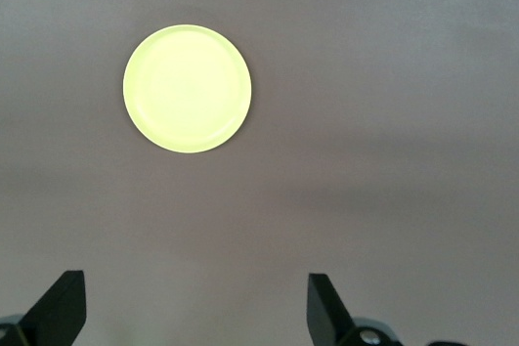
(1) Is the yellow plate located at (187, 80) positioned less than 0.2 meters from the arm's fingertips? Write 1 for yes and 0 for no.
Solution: 0
